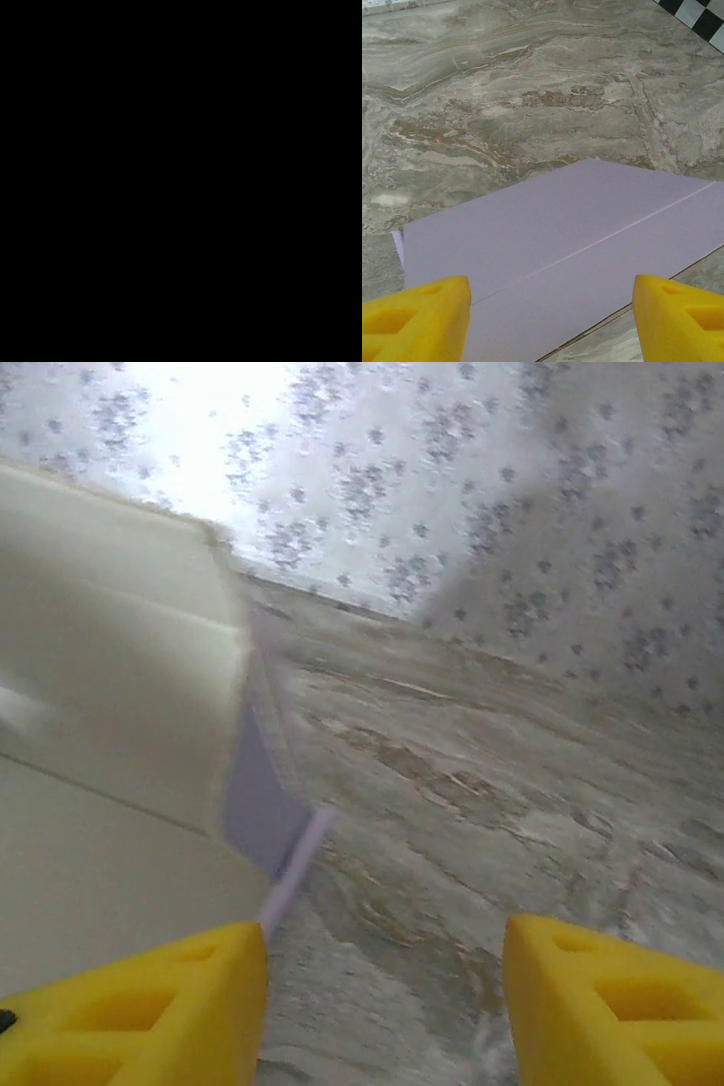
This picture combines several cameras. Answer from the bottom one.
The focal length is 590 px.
distance from the spot at (141,1001) to the spot at (3,985) (cm)? Answer in JSON. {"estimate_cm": 16.0}
How much distance separates the camera from the spot at (141,1001) (cm)? Answer in JSON. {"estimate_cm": 7.3}
What is the Euclidean distance between the spot at (404,517) and the spot at (465,756) (cm)? Answer in JSON. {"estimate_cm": 25.7}
Distance from camera: which is greater, the spot at (404,517) or the spot at (20,999)? Answer in JSON. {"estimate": "spot at (404,517)"}
Need the farther of the spot at (723,785) and the spot at (96,894) from the camera. Answer in JSON. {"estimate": "spot at (723,785)"}
Checking: how far is the spot at (20,999) from the spot at (723,785) (cm)? Answer in JSON. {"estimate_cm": 47.0}
Tell me how far into the scene the spot at (3,985) sits, measured from the camera. Use cm. Answer in JSON. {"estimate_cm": 19.4}
Please tell me the depth of the spot at (465,756) as seen from the camera. Use cm. Answer in JSON. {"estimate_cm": 37.7}
